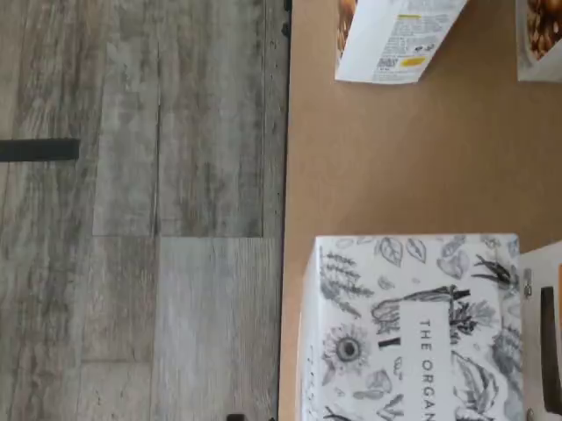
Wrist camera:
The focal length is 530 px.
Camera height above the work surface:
35 centimetres
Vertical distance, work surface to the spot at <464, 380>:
19 centimetres
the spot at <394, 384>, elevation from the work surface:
19 centimetres
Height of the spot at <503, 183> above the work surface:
0 centimetres
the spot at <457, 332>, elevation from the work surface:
19 centimetres
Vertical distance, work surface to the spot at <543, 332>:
4 centimetres
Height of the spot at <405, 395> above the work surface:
19 centimetres
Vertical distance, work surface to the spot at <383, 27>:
8 centimetres
